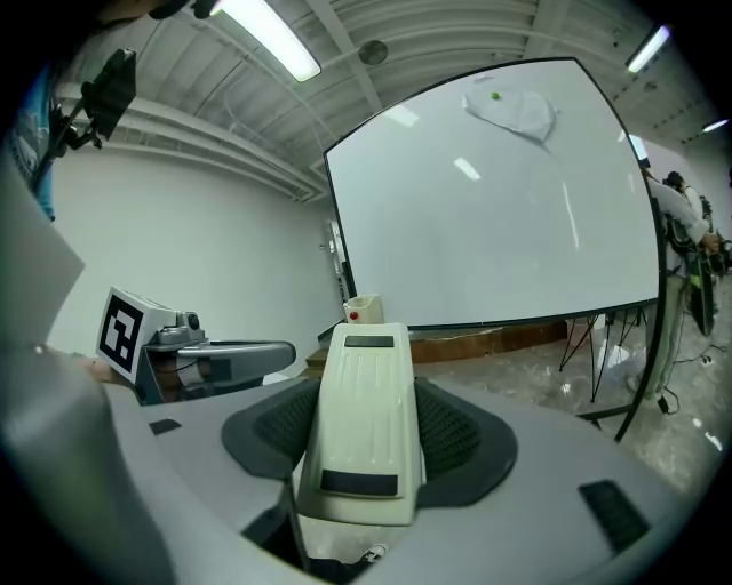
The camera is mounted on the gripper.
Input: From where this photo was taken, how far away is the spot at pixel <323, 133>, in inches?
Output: roughly 62 in
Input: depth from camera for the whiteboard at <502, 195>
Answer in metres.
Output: roughly 0.40 m
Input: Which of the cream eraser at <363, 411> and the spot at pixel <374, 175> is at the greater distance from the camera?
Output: the spot at pixel <374, 175>
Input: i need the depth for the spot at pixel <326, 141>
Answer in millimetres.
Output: roughly 1701 mm
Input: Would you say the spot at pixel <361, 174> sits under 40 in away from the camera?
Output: yep
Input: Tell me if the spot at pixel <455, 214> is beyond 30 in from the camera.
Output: nope
